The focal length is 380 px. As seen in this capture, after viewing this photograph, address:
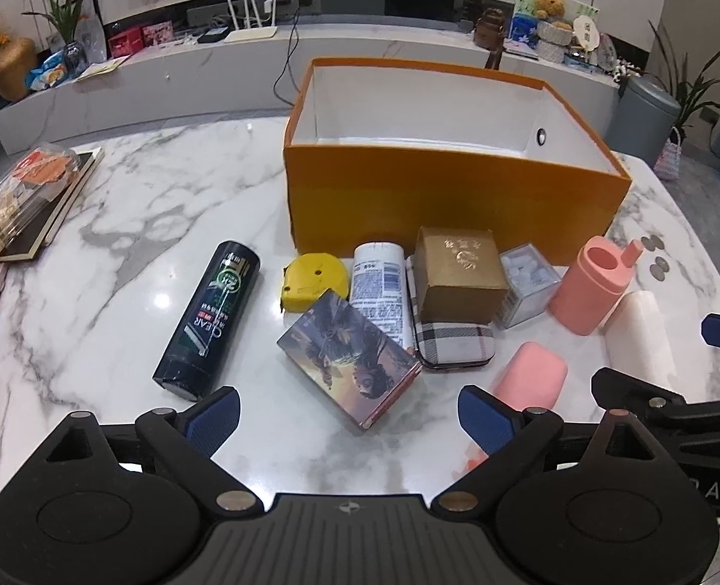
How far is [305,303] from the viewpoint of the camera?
0.954 ft

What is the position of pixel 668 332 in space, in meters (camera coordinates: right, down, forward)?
(0.323, 0.039, 0.296)

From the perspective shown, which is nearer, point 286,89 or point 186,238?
point 186,238

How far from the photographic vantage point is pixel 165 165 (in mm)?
434

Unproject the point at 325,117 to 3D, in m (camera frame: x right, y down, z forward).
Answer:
(-0.042, -0.218, 0.433)

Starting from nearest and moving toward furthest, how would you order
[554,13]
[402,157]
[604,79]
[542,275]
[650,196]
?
1. [402,157]
2. [542,275]
3. [650,196]
4. [554,13]
5. [604,79]

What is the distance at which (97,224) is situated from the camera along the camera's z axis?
0.37m

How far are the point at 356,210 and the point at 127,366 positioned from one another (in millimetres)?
226

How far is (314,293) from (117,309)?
0.616ft

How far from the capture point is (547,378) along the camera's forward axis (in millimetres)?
223

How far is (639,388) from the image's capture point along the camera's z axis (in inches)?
4.41

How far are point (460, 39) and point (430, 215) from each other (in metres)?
1.31

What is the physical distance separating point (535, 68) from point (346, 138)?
1144mm

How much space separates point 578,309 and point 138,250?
0.42 metres

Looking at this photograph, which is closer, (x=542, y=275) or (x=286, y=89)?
(x=542, y=275)

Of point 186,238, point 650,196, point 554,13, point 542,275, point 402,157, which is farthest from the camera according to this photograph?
point 554,13

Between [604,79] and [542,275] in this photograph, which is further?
[604,79]

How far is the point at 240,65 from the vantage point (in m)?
1.18

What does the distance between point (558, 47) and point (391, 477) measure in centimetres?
158.4

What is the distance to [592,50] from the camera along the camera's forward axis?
1101mm

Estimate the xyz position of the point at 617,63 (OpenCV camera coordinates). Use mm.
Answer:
(1137, -1008, 1133)

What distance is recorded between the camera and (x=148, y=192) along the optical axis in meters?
0.40

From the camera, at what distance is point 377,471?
0.23 metres
